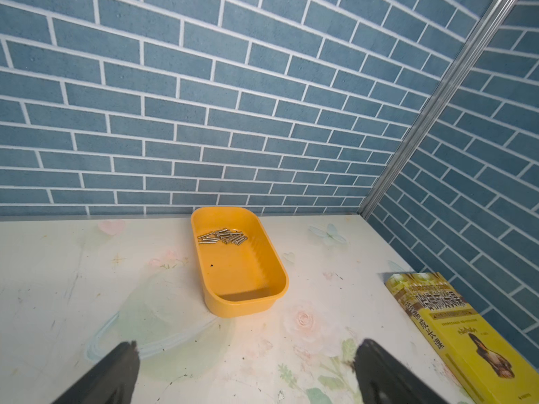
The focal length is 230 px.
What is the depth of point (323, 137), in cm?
61.7
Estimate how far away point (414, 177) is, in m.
0.727
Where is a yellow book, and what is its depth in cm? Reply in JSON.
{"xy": [457, 331], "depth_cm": 49.0}
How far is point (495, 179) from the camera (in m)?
0.560
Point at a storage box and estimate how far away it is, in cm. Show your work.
Pixel: (244, 278)
Endpoints: (232, 206), (250, 314)
Apparent span = sqrt((250 - 232)**2 + (314 - 206)**2) = 109 px
Actual span ~ 23.6 cm
Distance = focal length * actual span / apparent span = 230 * 23.6 / 109 = 49.8 cm
